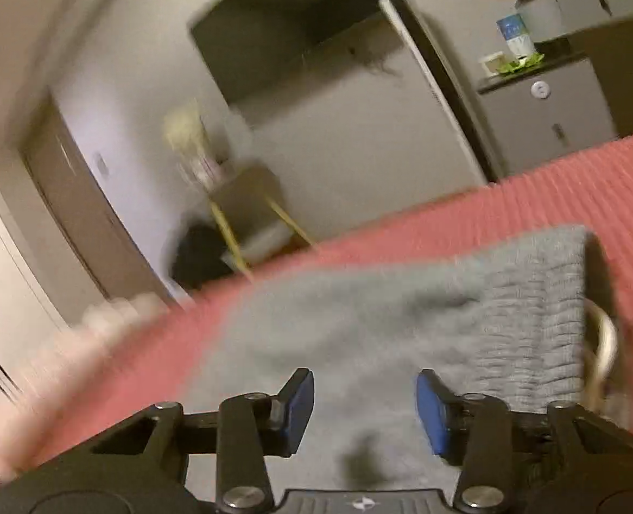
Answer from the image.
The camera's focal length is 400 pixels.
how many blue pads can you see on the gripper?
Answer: there are two blue pads on the gripper.
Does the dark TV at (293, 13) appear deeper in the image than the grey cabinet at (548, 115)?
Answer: yep
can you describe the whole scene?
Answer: a grey piece of fabric with a ribbed part lies on a red ribbed cover, right in front of a black gripper. behind it is a tilted room with a dark screen on the wall, a brown door, something with yellow legs and a grey cabinet with a few items on top. the left side is quite blurry, with a pale pinkish shape that's hard to make out.
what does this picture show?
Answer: a black gripper with blue pads is over a grey knitted cloth item on a red surface, with a room tilted and blurry behind it.
